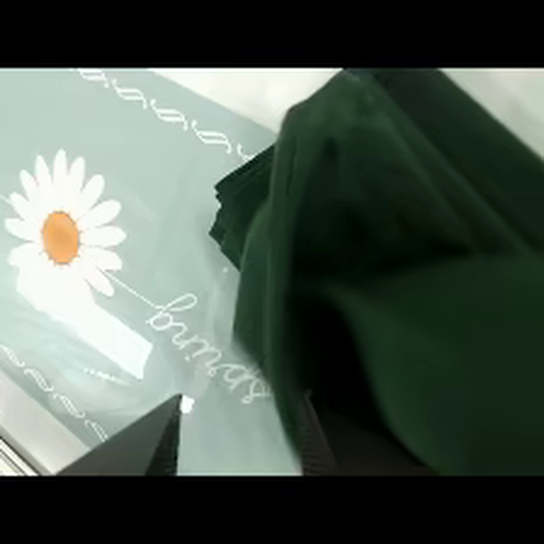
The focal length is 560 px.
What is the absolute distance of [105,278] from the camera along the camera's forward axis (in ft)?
1.35

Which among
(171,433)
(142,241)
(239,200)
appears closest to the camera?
(171,433)

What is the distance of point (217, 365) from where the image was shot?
0.37 metres

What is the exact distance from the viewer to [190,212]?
36.5 centimetres

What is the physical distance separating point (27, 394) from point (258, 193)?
0.29 m

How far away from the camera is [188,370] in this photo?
0.38 meters

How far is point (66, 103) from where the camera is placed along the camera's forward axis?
40.8 centimetres

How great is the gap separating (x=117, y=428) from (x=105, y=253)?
0.13 metres

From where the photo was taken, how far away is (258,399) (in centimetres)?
35.5

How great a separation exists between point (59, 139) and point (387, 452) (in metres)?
0.36

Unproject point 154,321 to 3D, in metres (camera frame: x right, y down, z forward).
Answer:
(-0.058, 0.013, 0.393)

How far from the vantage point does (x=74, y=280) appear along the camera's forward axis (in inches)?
16.89

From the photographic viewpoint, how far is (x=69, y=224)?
16.68 inches

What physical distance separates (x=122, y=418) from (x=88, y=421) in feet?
0.12

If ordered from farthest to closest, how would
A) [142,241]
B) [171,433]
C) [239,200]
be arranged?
1. [142,241]
2. [239,200]
3. [171,433]

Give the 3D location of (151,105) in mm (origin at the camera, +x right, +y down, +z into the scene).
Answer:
(-56, -131, 370)

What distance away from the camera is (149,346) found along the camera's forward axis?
15.65 inches

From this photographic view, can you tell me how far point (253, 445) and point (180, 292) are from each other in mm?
112

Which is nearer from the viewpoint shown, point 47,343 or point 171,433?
point 171,433

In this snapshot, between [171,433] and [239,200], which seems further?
[239,200]

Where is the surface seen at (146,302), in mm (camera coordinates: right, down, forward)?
(-63, -1, 394)
